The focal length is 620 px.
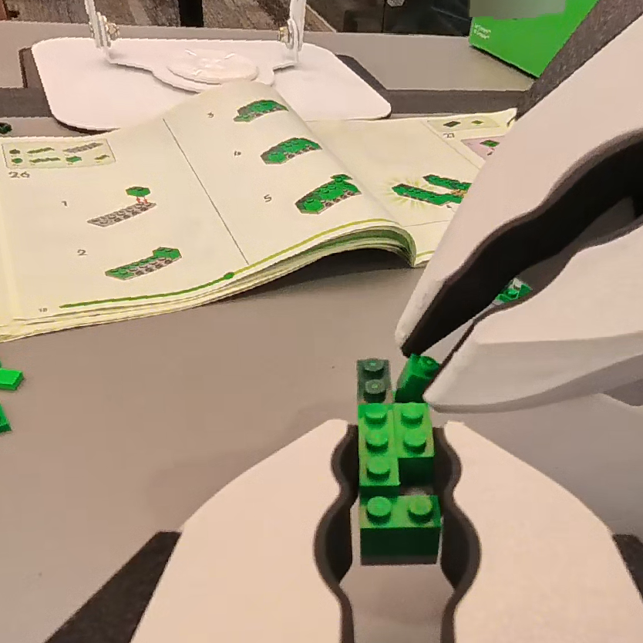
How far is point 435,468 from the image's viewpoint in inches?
4.75

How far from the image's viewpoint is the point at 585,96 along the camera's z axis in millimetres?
141

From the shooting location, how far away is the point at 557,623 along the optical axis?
6.9 cm

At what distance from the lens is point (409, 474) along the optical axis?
0.407 feet

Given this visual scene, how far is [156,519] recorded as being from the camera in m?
0.20

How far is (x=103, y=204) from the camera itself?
358 millimetres

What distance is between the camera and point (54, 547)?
0.610ft

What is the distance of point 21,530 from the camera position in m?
0.19

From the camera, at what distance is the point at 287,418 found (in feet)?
0.77
